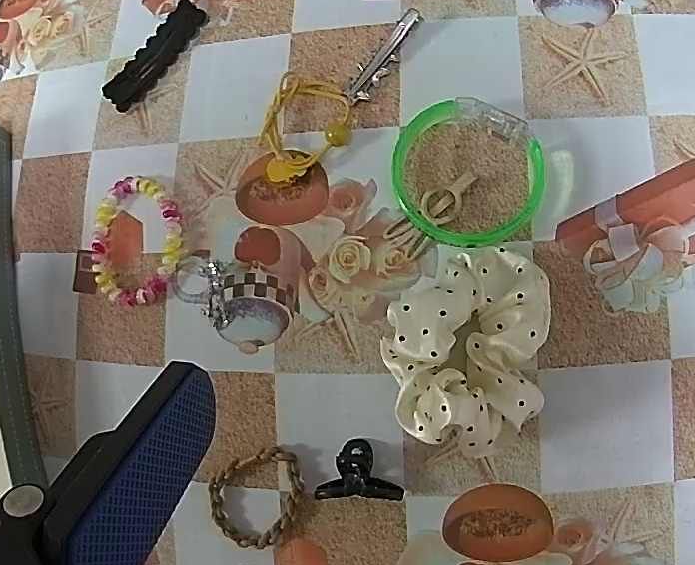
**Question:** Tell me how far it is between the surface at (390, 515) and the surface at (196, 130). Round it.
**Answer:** 9 in

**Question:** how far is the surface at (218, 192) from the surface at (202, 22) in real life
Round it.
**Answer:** 4 in

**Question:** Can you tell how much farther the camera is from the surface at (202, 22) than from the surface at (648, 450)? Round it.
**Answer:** 3 in

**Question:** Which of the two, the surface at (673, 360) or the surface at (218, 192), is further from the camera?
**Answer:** the surface at (218, 192)

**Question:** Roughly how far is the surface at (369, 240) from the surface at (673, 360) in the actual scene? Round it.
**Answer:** 7 in

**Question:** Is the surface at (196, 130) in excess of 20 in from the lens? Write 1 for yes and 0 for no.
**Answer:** 0

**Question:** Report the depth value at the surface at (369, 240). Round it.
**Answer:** 12 in

